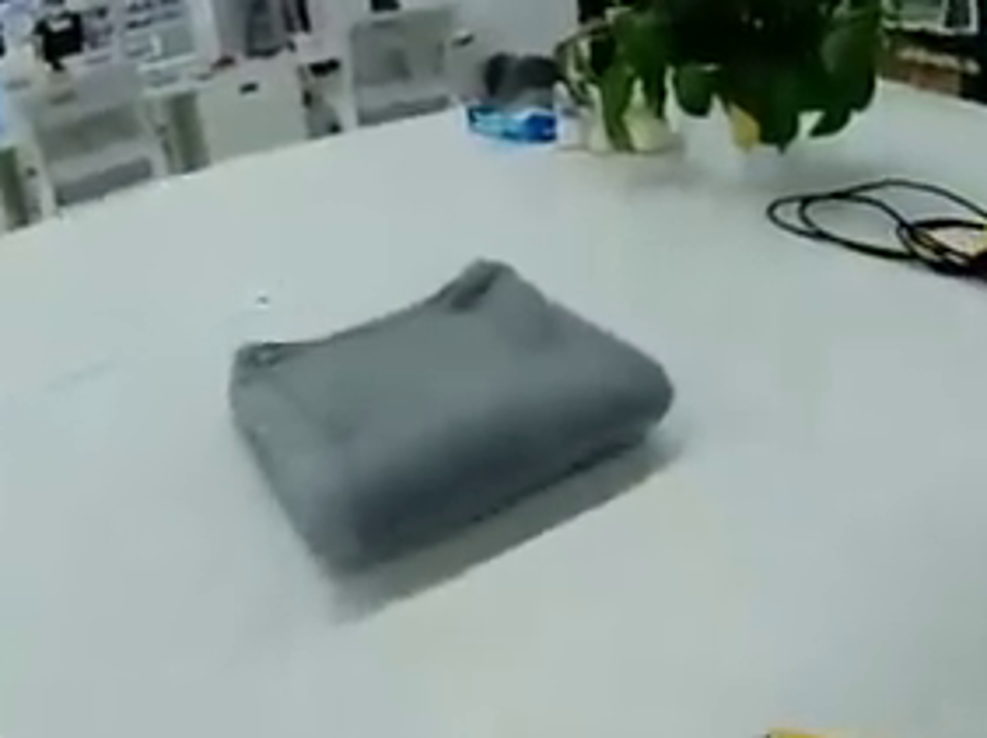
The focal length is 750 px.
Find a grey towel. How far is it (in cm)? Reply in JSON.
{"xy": [411, 424], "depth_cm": 33.7}
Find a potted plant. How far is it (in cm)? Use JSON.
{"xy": [761, 22], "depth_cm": 59.3}
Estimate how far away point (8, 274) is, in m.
0.786
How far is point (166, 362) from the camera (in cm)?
51.3
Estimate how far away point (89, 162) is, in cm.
243.0
